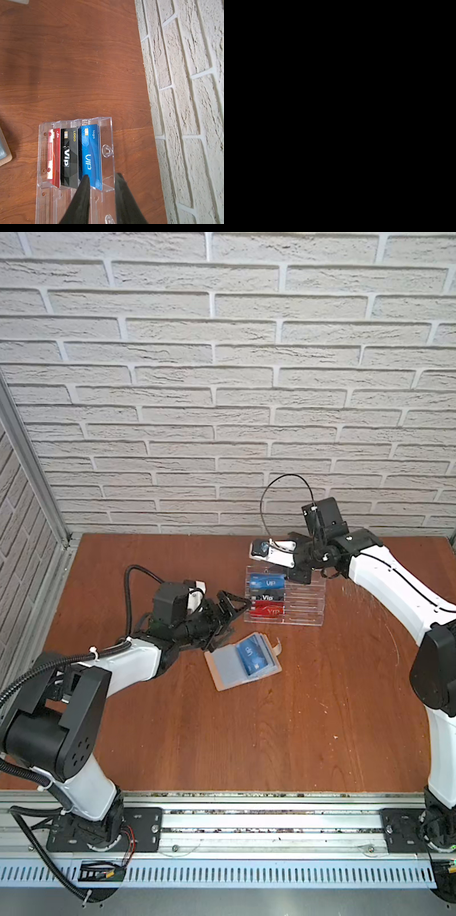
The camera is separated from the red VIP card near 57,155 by twenty-one centimetres.
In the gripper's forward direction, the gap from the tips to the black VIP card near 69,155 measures nine centimetres.
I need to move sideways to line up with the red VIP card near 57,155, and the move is eight centimetres left.
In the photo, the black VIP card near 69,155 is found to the left of the gripper.
